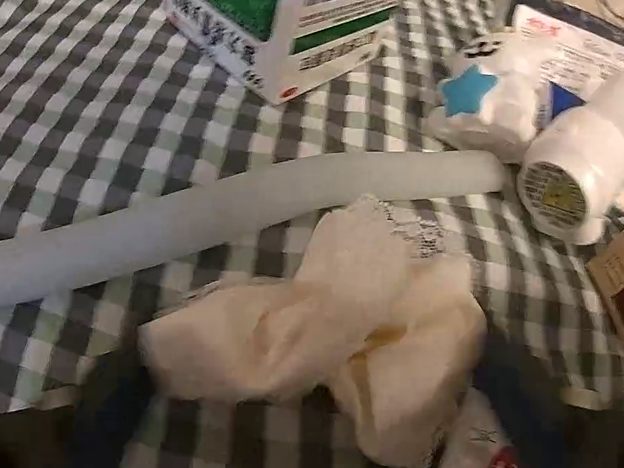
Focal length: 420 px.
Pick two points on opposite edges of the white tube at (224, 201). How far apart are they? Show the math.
True size ≈ 2.0 cm
Endpoints: (219, 180), (233, 238)
Size in pixels = √((233 − 219)² + (238 − 180)²) = 60 px
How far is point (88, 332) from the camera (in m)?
0.11
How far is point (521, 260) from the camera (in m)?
0.15
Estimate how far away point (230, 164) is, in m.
0.15
